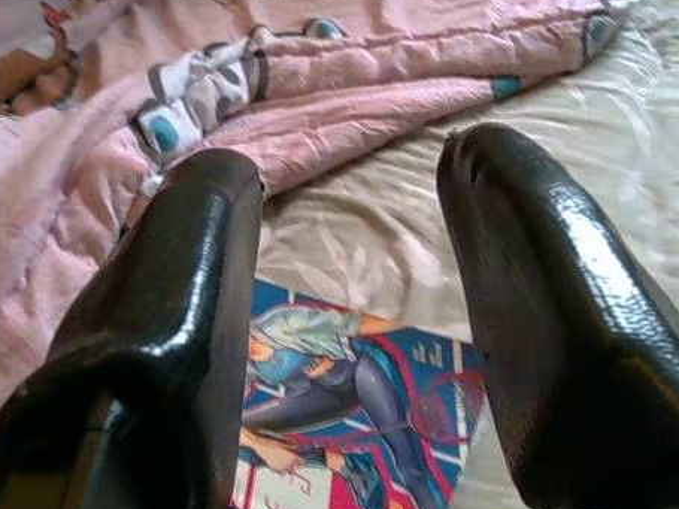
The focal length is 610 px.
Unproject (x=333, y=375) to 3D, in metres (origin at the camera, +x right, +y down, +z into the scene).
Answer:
(-0.005, 0.076, 0.376)

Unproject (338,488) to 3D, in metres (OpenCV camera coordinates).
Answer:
(-0.001, 0.128, 0.326)

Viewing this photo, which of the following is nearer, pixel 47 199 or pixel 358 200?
pixel 47 199

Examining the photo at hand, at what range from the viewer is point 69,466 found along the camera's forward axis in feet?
0.208

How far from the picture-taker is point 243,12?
2.401 ft

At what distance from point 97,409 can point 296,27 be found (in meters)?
0.700

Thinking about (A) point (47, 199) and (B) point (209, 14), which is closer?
(A) point (47, 199)

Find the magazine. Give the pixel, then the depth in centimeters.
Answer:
[354,423], 35.3 centimeters

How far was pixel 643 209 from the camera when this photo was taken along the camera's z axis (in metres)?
0.512

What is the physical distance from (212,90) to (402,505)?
1.245 ft

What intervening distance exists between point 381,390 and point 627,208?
0.293 meters

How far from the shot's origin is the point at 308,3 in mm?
754

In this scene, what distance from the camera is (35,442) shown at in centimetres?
6.5

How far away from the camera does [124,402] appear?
66 mm

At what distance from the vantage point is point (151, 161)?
1.506ft

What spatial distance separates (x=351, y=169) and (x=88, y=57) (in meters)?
0.324

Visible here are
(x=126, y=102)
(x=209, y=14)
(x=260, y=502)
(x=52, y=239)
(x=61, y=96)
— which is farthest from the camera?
(x=209, y=14)

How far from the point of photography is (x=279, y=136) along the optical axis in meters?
0.535
